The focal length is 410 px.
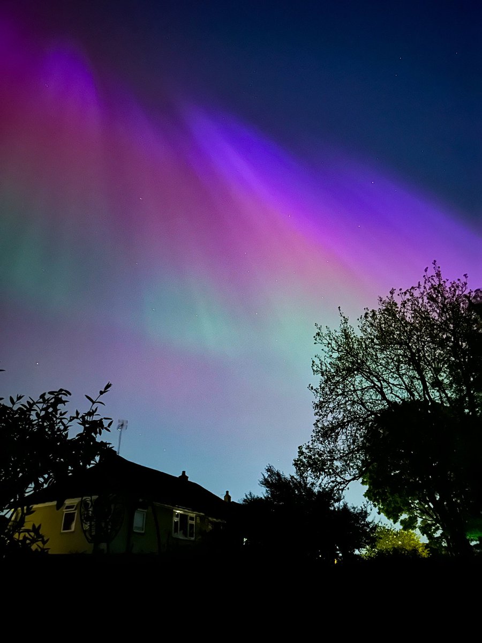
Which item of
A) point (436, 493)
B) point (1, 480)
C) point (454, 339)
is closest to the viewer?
point (1, 480)

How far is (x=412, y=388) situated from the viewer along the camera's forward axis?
28.3 meters

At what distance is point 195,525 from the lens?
3447 centimetres

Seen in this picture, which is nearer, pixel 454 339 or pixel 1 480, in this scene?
pixel 1 480

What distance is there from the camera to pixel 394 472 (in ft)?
91.6

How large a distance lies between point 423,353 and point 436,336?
1501 millimetres

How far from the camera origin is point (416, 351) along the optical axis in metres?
27.8

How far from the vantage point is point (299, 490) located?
30.7m

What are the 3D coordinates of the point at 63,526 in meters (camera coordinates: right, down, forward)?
(-12.89, 14.88, 29.52)

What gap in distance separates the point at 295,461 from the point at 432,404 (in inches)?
399

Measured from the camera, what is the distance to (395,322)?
2855 cm

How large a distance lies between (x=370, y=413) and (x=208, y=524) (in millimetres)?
17532

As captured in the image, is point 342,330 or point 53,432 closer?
point 53,432

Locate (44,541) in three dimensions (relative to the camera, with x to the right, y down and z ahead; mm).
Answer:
(-3864, 4338, 8000)

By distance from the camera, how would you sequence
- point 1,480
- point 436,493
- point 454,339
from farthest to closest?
1. point 436,493
2. point 454,339
3. point 1,480

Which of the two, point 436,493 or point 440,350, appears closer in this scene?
point 440,350

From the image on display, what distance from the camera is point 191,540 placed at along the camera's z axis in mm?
33156

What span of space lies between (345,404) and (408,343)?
20.0 ft

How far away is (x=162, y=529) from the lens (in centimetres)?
3125

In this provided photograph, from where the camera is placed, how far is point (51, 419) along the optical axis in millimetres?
8297

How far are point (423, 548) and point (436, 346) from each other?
2870cm

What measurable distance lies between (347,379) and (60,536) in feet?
77.5

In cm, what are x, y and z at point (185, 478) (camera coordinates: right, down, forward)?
(-607, 1722, 4453)
